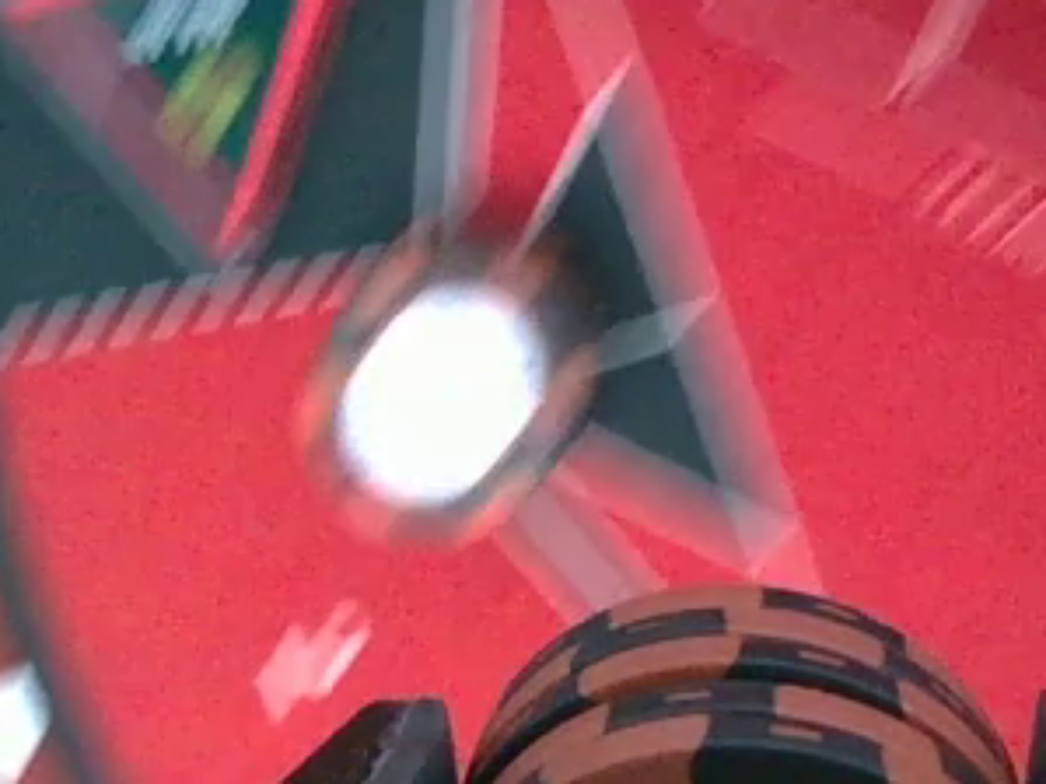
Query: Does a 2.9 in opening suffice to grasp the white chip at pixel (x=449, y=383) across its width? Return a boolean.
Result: True
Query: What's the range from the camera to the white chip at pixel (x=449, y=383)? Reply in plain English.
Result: The distance between the lens and the white chip at pixel (x=449, y=383) is 20.6 cm.
